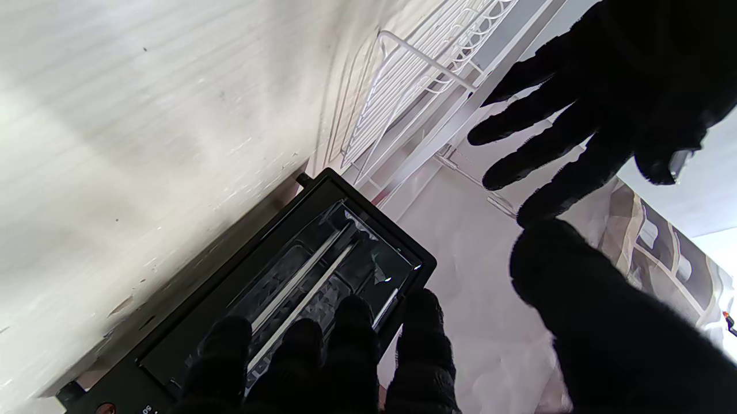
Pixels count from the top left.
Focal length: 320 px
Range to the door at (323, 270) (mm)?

326 millimetres.

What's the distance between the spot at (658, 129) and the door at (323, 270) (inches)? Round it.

11 inches.

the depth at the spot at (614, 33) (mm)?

183 millimetres.

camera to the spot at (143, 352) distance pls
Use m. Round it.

0.25 metres.

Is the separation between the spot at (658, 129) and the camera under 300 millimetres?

Yes.

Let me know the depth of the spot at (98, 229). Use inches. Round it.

6 inches.

